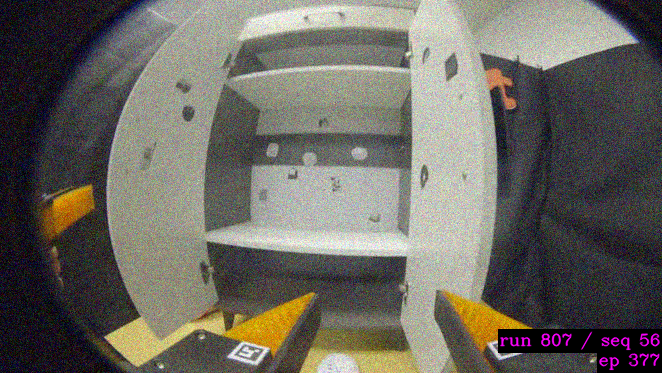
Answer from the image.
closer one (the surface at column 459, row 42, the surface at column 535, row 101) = surface at column 459, row 42
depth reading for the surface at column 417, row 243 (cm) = 33.0
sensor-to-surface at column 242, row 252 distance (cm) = 64.7
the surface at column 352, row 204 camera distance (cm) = 69.4
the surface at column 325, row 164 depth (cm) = 71.1
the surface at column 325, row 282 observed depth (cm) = 62.0
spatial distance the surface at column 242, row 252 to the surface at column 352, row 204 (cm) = 39.6
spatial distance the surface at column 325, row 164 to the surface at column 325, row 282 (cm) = 41.8
